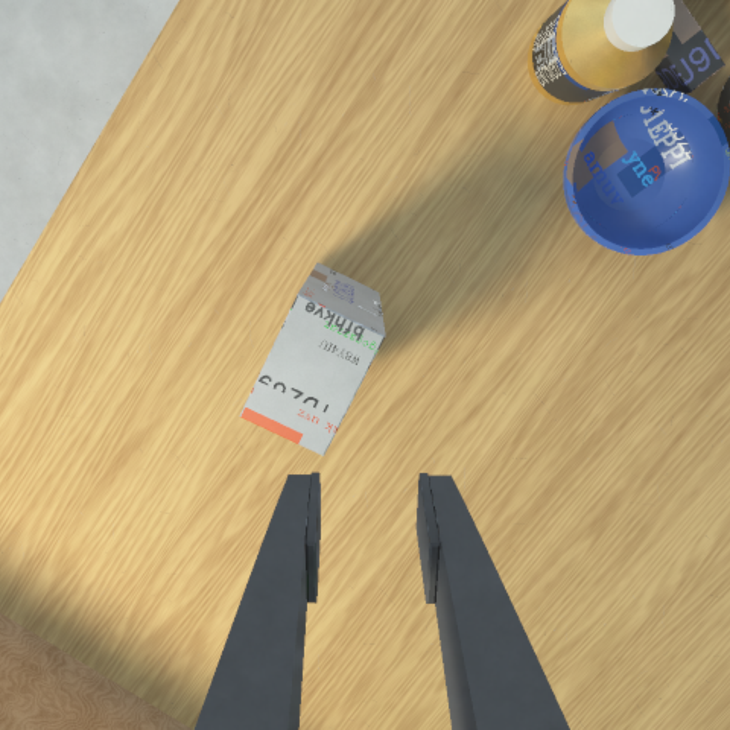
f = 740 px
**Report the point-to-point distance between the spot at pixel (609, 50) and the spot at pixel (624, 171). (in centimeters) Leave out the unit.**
12.6

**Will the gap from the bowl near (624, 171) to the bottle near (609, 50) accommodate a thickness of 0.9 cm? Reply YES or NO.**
NO

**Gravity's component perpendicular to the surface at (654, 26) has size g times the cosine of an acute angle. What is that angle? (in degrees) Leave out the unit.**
0

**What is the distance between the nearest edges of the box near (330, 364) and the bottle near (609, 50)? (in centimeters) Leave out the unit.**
16.8

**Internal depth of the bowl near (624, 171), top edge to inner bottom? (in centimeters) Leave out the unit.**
3.3

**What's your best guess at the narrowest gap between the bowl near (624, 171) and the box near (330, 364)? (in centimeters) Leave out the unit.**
13.4

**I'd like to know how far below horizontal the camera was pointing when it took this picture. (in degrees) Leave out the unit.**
77

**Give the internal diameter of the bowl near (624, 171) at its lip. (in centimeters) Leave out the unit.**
9.3

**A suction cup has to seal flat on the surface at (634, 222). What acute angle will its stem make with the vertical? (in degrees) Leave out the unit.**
34

